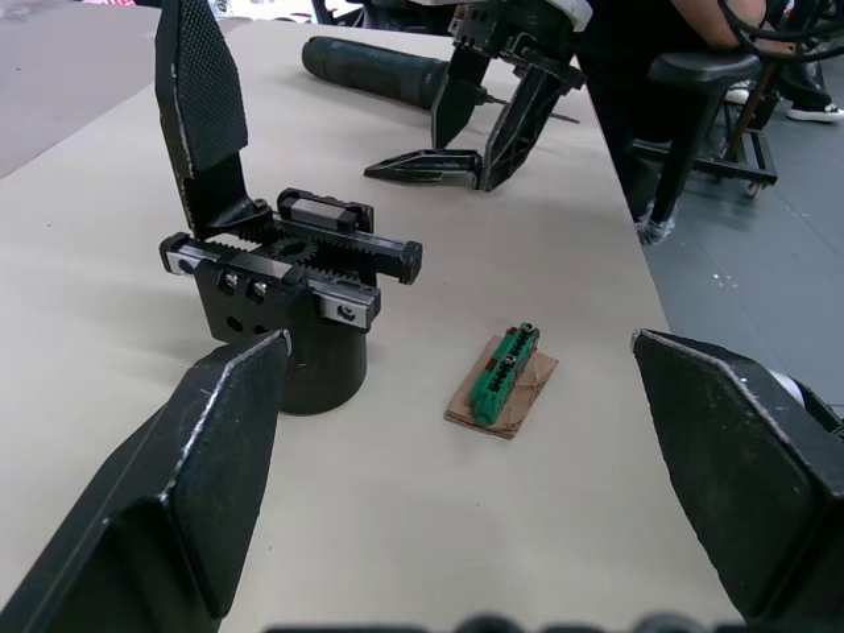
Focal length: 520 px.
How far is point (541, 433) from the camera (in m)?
0.198
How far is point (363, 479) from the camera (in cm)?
17.8
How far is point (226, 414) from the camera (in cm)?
7.1
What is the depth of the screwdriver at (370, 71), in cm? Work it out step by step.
Physical size ≈ 3.7 cm
Edge pixels: (365, 91), (378, 48)
Apparent size = √((378 - 365)² + (91 - 48)²) = 45 px
Depth = focal length × physical size / apparent size = 520 × 3.7 / 45 = 42.8 cm
